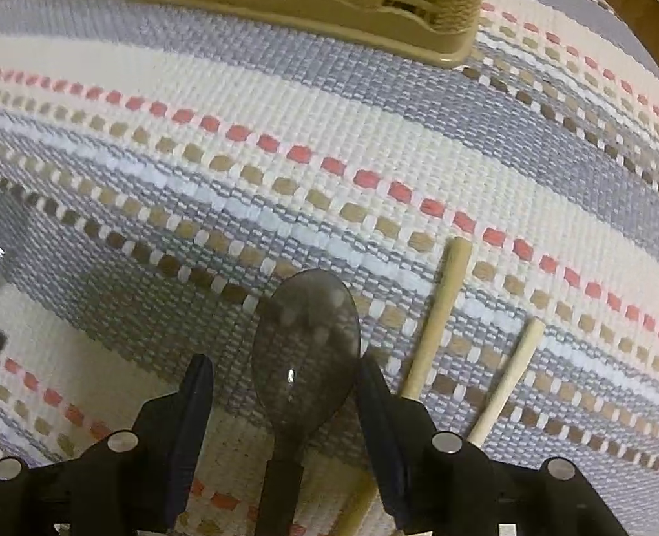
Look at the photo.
Query: Estimate the distance from the camera to the dark spoon. Round it. Say it as you would aloud. Answer "null" if you can't see it.
Result: Twelve centimetres
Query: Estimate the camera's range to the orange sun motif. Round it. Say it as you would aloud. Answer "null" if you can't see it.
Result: null
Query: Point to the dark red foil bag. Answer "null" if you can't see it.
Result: null
Query: does the surface at (424, 297) sit further than 5 centimetres away from the lens
Result: Yes
Query: Checking: how far is the surface at (120, 341) from my camera right now? Round it. Say it as you would aloud.
Result: Twelve centimetres
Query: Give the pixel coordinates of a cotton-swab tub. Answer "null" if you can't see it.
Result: null
